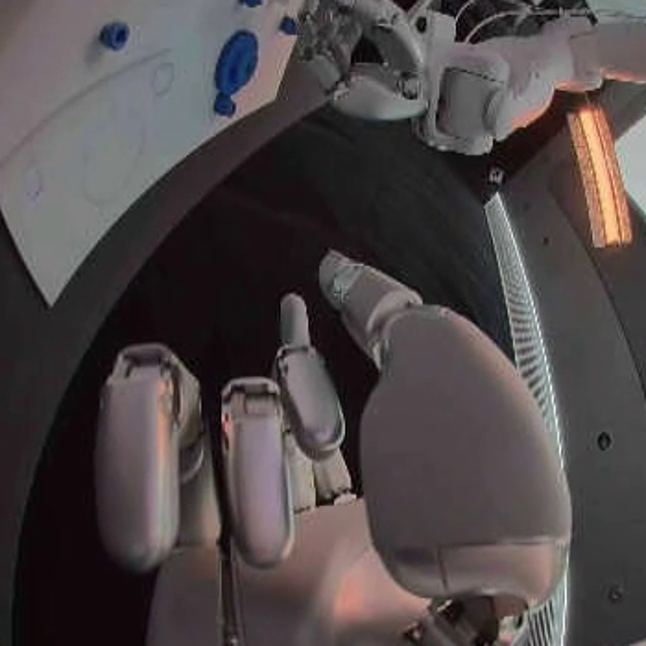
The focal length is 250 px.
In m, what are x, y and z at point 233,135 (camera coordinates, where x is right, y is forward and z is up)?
(-0.143, 0.343, 0.233)

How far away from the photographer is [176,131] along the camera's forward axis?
20.8 centimetres

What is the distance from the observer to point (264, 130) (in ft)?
1.437

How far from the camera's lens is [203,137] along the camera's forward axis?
0.849 feet

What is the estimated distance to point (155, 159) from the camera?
202 mm

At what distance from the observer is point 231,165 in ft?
1.289

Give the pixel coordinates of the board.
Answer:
(87, 157)

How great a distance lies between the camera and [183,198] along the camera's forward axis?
30.4 cm

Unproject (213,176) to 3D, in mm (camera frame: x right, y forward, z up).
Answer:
(-173, 352, 184)

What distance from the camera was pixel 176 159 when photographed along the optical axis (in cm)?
23.4

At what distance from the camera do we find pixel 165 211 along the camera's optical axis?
27.4 cm
